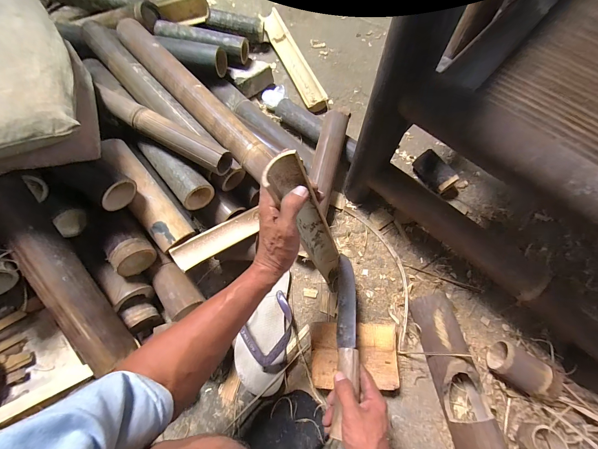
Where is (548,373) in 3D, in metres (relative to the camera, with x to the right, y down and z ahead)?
(0.444, 0.266, 0.473)

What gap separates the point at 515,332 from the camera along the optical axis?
0.548 metres

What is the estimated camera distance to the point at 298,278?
603 millimetres

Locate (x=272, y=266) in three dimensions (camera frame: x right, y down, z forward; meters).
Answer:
(-0.034, 0.055, 0.344)

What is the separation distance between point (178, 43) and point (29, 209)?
0.519 m

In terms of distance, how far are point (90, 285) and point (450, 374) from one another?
2.102 ft

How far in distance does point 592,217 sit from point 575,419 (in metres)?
0.437

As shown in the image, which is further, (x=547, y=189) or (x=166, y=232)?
(x=166, y=232)

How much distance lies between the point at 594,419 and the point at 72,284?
92.7cm

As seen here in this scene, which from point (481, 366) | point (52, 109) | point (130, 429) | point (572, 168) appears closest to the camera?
point (130, 429)

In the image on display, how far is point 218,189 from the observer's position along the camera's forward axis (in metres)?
0.582

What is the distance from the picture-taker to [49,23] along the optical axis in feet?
1.496

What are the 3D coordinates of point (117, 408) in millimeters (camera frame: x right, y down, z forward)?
(-132, 133, 194)

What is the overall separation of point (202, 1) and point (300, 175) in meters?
0.705

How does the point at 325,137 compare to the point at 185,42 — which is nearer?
the point at 325,137

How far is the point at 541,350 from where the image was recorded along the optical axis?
20.92 inches

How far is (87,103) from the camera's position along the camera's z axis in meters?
0.449

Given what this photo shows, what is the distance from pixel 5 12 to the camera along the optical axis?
431 mm

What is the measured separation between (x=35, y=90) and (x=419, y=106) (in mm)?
538

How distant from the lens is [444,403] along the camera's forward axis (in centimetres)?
48.7

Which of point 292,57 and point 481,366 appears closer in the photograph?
point 481,366

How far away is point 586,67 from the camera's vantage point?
0.378 metres

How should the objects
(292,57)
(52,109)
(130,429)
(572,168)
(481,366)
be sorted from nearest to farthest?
1. (130,429)
2. (572,168)
3. (52,109)
4. (481,366)
5. (292,57)
